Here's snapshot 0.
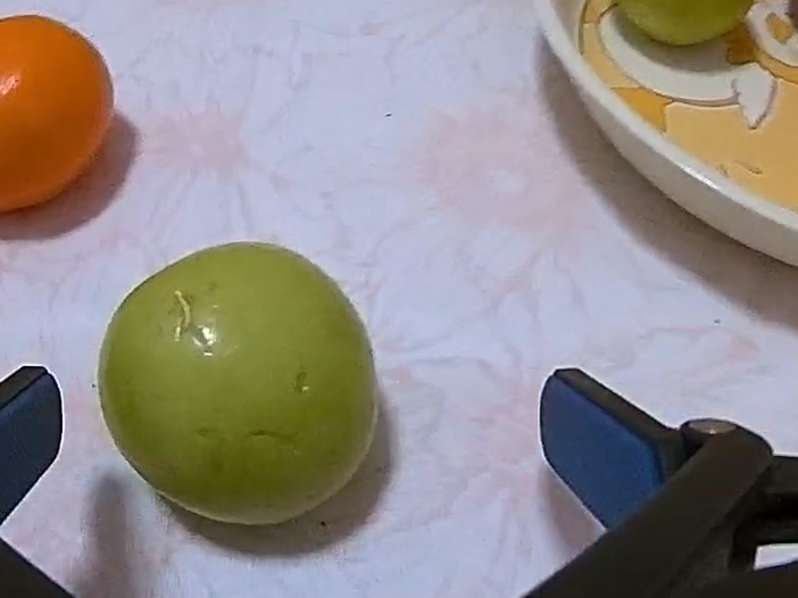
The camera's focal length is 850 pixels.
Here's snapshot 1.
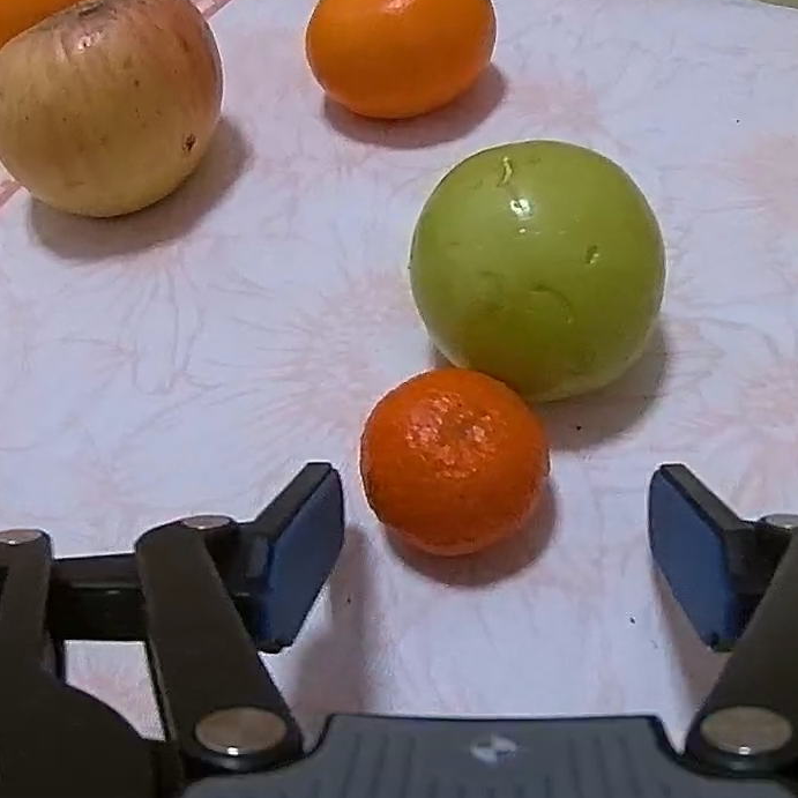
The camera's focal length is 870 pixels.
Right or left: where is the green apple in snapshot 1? right
